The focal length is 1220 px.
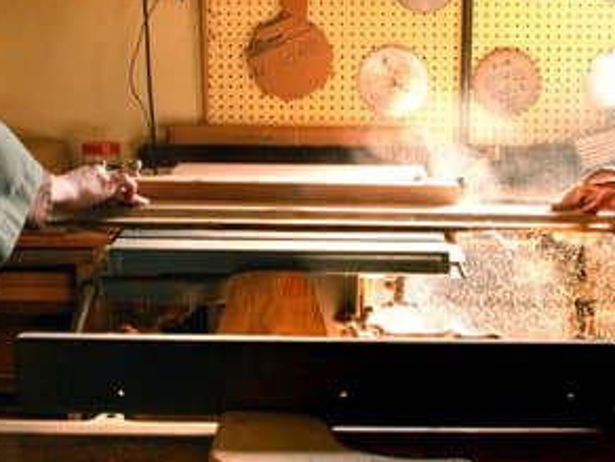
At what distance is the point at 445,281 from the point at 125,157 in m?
0.95

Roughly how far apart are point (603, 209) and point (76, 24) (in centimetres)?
193

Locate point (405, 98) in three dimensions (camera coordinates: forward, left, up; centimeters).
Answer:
(327, -26, 36)

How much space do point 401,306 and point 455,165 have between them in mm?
685

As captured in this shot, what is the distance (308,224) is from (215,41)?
161 centimetres

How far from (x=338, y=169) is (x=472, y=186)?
48cm

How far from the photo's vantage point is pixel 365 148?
10.7ft

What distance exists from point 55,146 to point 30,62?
0.25 metres

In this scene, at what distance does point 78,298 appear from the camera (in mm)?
2887

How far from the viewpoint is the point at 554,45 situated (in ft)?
10.6

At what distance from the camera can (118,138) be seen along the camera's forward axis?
11.1 ft

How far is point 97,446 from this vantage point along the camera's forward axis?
1.31m

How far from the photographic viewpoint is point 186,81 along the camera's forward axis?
335cm

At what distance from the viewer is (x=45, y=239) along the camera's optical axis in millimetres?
2890

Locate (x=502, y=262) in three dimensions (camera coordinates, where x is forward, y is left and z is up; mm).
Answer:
(3048, -492, -80)

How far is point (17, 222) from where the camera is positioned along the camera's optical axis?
159cm

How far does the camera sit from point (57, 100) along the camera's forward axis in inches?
134

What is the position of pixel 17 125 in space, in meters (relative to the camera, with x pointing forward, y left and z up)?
(3.43, 0.80, 0.29)
